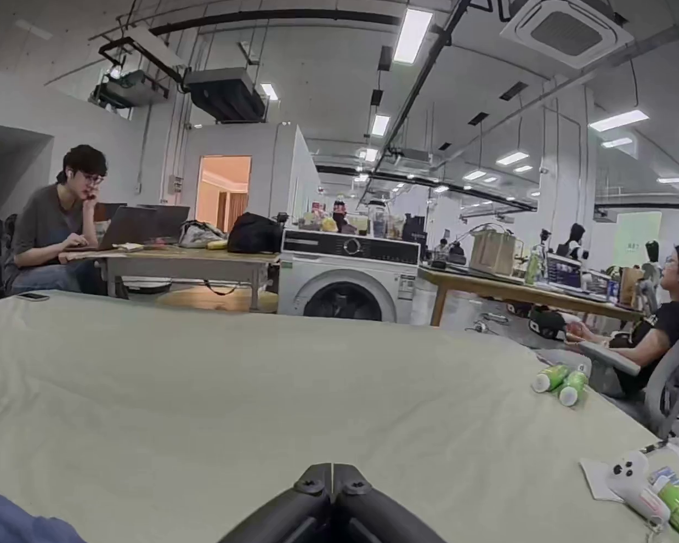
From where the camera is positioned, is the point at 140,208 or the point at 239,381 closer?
the point at 239,381

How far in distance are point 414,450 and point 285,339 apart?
0.457 meters

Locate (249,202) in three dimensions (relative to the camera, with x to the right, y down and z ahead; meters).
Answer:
(-1.828, -1.472, 6.214)

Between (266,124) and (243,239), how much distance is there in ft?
18.321

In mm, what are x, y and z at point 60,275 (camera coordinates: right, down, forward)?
(-1234, -54, 1025)

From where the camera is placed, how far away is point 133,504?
7.66 inches

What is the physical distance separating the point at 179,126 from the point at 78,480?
6.861 metres

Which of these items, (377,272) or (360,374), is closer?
(360,374)

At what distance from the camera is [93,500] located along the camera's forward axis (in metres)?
0.180

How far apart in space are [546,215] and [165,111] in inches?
302.30

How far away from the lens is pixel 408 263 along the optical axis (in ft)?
4.354

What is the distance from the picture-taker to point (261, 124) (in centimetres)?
590.9

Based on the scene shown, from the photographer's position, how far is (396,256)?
1.327 m

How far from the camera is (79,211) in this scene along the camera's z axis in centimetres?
124.5

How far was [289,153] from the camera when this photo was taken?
606.8 cm

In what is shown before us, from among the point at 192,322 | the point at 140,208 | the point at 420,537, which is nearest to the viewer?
the point at 420,537

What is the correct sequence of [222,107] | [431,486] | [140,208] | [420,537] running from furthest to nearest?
[222,107] > [140,208] > [431,486] > [420,537]

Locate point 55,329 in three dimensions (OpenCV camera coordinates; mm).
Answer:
(-749, 110, 587)

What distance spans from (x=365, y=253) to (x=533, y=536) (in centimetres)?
118.1

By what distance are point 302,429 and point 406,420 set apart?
15.7cm

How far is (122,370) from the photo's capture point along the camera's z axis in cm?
45.6

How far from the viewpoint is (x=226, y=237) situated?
4.764ft
